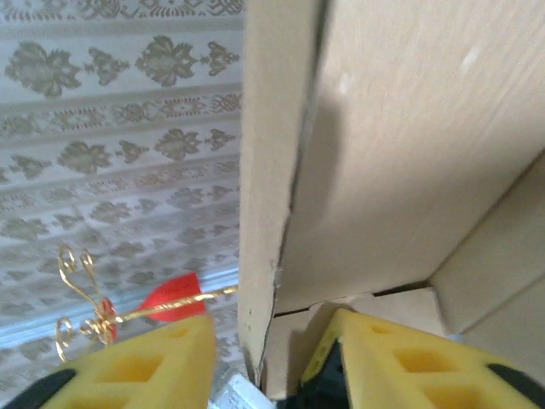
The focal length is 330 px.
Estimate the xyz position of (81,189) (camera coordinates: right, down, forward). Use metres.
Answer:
(-0.311, -0.023, 0.530)

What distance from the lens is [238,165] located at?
2.002 feet

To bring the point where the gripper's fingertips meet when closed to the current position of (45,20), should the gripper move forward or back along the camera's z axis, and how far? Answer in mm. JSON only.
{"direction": "forward", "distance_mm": 240}

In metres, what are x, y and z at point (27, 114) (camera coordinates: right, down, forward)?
(-0.303, -0.110, 0.402)

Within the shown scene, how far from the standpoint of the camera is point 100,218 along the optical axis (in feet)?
1.968

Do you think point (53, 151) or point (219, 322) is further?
point (219, 322)

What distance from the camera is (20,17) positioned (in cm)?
32.4

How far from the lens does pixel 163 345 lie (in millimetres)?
73

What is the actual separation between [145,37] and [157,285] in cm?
67.1

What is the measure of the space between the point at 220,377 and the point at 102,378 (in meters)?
0.141

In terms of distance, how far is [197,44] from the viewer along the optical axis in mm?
404

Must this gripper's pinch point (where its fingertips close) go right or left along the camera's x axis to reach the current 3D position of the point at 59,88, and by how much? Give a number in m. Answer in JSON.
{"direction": "left", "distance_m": 0.258}

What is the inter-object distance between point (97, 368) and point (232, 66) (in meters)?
0.436

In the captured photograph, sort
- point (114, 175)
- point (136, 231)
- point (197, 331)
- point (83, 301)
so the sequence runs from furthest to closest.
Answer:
1. point (83, 301)
2. point (136, 231)
3. point (114, 175)
4. point (197, 331)

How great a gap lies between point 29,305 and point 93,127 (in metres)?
0.546

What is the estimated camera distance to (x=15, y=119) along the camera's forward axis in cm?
40.2

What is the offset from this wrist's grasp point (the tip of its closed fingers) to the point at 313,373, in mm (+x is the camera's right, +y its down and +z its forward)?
(24, 73, 120)

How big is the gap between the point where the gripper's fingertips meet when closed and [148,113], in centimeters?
43.8

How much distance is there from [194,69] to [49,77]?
165 mm

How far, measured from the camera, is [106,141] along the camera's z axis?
0.472 m

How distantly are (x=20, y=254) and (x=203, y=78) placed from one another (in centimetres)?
48.0

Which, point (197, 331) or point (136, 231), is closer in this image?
point (197, 331)

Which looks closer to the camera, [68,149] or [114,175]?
[68,149]

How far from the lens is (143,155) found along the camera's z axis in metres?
0.517

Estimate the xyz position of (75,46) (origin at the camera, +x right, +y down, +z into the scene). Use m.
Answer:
(-0.219, -0.173, 0.360)

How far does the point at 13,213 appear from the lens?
1.706ft

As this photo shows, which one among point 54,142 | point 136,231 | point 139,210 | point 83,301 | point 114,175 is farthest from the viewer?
point 83,301
